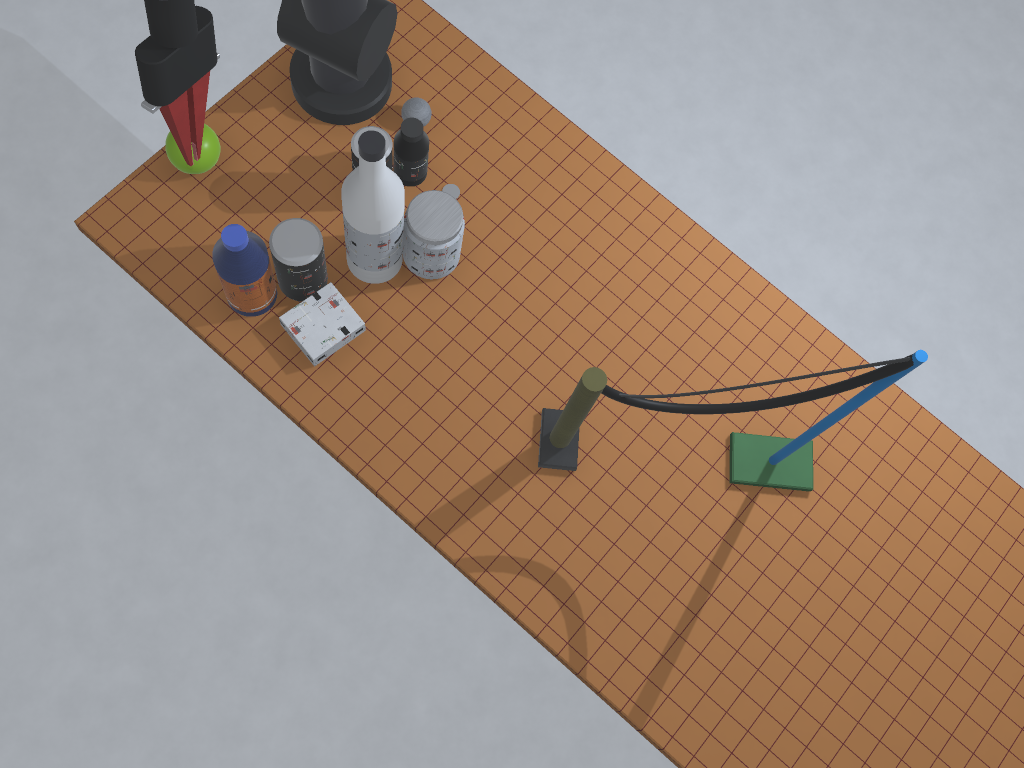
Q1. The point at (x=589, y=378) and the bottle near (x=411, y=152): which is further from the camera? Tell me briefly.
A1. The bottle near (x=411, y=152), I'd say.

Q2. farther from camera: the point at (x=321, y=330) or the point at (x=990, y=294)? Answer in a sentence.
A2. The point at (x=990, y=294), it's more distant.

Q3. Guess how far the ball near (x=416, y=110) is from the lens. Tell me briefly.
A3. 1.48 metres.

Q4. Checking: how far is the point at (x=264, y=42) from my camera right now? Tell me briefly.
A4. About 2.38 metres.

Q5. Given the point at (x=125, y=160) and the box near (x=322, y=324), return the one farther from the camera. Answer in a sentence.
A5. My answer is the point at (x=125, y=160).

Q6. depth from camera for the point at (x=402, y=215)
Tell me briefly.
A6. Maybe 1.30 metres.

